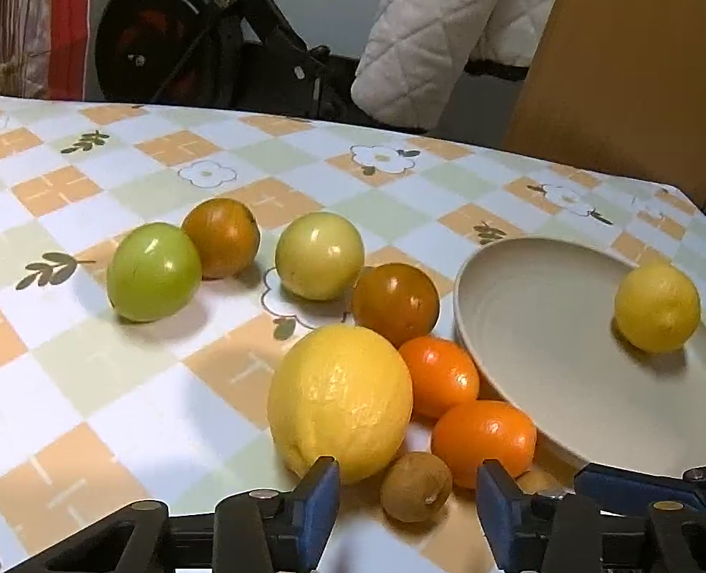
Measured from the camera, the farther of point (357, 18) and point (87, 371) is point (357, 18).
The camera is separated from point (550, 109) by 68 centimetres.
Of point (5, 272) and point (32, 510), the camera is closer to point (32, 510).
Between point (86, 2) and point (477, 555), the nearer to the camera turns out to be point (477, 555).
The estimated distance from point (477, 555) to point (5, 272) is 29 centimetres.
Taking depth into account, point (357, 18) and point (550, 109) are 80 centimetres apart.
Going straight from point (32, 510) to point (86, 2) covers 108 centimetres.
